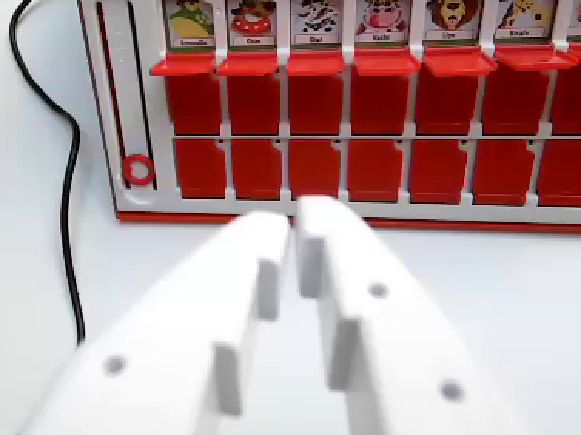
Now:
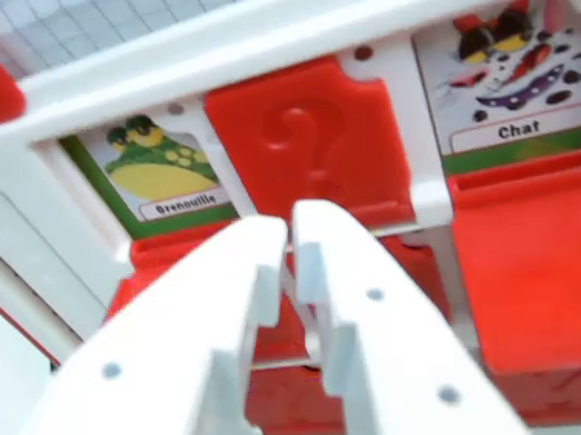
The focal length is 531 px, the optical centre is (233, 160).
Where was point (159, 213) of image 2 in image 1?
[181, 44]
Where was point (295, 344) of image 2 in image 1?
[211, 124]
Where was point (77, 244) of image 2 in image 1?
[147, 40]
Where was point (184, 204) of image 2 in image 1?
[193, 42]
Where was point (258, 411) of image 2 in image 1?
[181, 170]
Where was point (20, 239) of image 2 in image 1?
[122, 34]
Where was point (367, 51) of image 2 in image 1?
out of view
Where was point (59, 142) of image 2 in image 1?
out of view
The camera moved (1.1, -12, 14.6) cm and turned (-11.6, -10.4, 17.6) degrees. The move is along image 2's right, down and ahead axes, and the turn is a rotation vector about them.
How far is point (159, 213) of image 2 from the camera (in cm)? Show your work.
Match in image 1: (181, 44)
Lens distortion: small
Without the rotation = (181, 44) rotated by (11.6, 10.4, -17.6) degrees = (224, -65)
Disparity in y = -65 − 213 = -278 px
Pixels from centre = -65 − 160 = -225 px
Depth = (focal length × move down − pixels from centre × move ahead) / disparity = (531 × (-12) − (-225) × 14.6) / (-278) = (-6372 − (-3285)) / (-278) = -3087 / (-278) = 11.1 cm
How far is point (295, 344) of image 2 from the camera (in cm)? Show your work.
Match in image 1: (211, 124)
Lens distortion: small
Without the rotation = (211, 124) rotated by (11.6, 10.4, -17.6) degrees = (280, 7)
Disparity in y = 7 − 344 = -337 px
Pixels from centre = 7 − 160 = -153 px
Depth = (focal length × move down − pixels from centre × move ahead) / disparity = (531 × (-12) − (-153) × 14.6) / (-337) = (-6372 − (-2233.8)) / (-337) = -4138.2 / (-337) = 12.3 cm
